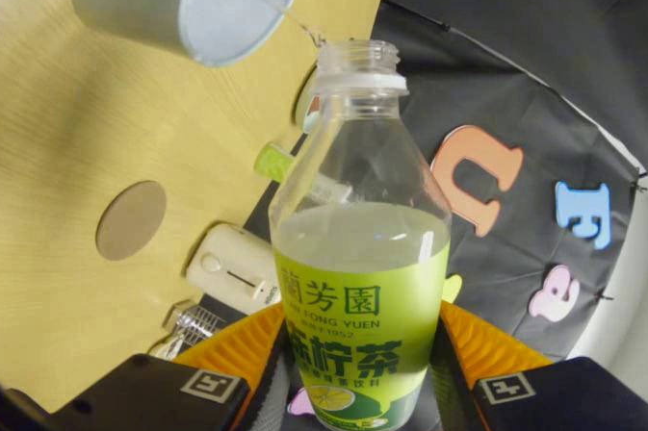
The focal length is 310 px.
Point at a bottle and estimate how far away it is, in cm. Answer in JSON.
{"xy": [360, 240], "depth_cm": 8.7}
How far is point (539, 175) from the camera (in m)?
0.936
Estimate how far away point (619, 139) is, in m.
1.009
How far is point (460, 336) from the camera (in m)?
0.100
